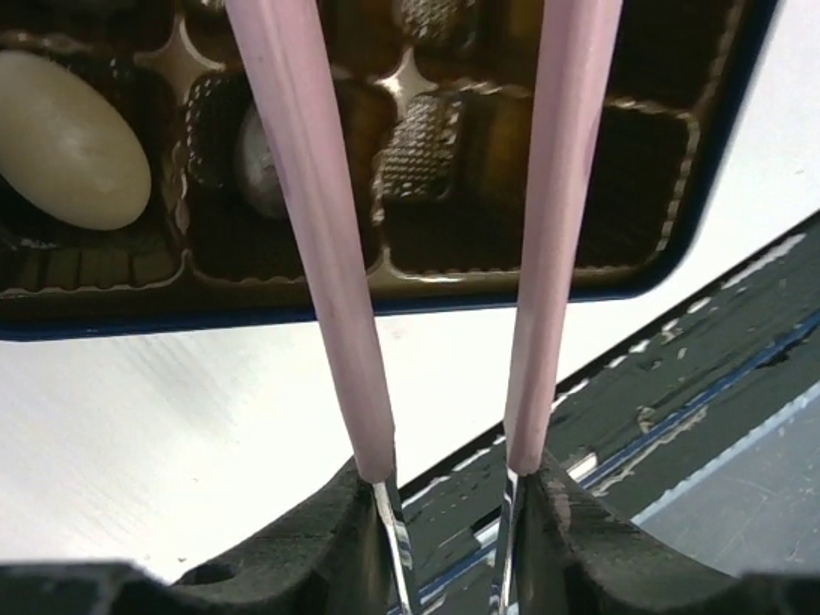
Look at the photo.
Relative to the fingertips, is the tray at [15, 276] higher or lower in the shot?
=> Higher.
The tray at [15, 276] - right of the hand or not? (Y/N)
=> N.
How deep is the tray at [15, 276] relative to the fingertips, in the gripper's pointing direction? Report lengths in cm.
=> 0.9 cm.
